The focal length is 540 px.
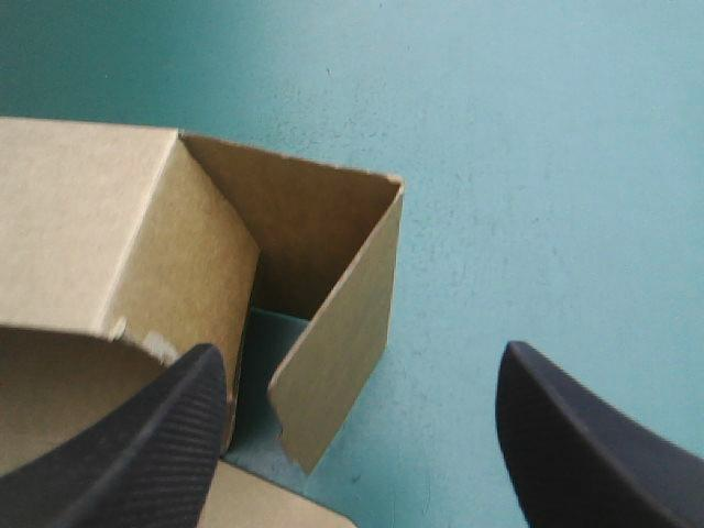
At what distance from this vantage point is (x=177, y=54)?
49.1 centimetres

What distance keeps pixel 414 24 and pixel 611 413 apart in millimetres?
473

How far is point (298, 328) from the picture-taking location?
0.392m

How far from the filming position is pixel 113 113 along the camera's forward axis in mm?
466

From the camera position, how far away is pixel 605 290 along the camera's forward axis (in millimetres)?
400

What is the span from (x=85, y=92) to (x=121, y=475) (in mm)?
476

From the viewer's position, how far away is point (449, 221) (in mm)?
423

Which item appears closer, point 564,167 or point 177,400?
point 177,400

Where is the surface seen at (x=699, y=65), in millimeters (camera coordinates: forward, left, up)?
(480, -305, 152)

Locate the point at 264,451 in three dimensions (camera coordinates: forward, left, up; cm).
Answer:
(35.9, 5.6, -14.0)

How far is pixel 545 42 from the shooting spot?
49.3cm

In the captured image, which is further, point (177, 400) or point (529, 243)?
point (529, 243)

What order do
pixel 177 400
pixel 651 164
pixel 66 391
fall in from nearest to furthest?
pixel 177 400
pixel 66 391
pixel 651 164

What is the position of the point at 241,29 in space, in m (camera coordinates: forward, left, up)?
(0.503, 0.100, 0.192)

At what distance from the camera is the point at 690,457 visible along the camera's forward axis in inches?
2.97

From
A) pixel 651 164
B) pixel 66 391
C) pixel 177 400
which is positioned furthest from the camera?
pixel 651 164

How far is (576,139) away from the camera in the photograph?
0.452 m

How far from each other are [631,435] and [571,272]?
34.6cm

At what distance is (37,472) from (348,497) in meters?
0.309

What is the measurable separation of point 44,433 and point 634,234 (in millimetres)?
438

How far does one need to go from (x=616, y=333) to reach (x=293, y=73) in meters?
0.334

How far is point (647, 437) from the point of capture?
0.267ft

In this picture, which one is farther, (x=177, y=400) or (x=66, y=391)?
(x=66, y=391)
